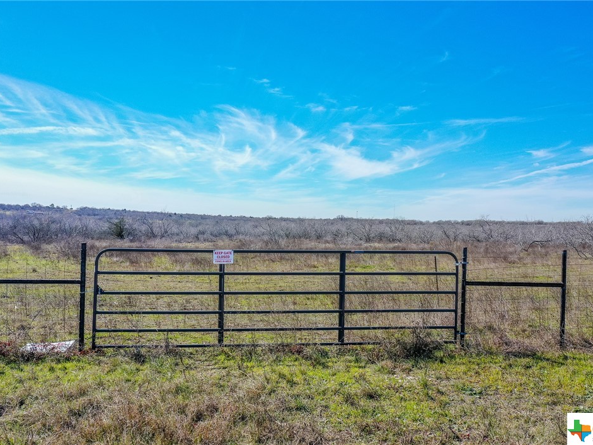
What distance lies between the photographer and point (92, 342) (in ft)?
21.4

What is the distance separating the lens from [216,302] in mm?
10974

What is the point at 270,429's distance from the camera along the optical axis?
157 inches

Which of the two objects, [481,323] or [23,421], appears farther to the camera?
[481,323]

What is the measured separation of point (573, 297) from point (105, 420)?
11.3m

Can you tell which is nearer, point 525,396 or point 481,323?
point 525,396

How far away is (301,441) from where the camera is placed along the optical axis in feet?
12.5

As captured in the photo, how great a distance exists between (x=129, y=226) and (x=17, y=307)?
32.0 meters

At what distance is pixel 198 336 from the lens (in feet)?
24.9

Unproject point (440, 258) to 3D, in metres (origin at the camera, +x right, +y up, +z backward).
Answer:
(7.97, -1.97, -21.77)

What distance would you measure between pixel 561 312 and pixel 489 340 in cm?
145

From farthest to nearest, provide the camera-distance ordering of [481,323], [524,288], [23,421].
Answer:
[524,288]
[481,323]
[23,421]

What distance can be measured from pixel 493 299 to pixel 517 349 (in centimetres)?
433

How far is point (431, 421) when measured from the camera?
4.20 m

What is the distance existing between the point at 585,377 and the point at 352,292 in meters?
3.45

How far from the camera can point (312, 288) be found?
44.1 ft

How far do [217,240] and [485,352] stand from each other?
30.1 meters

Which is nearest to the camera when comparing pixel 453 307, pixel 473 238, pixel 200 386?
pixel 200 386

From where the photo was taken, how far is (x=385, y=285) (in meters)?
13.5

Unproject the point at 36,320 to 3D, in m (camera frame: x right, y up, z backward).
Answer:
(-5.44, -2.06, -8.62)

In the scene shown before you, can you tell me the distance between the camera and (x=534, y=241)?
108 ft

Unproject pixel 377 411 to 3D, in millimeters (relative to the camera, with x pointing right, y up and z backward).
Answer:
(906, -2114, -4448)

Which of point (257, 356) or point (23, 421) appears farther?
point (257, 356)
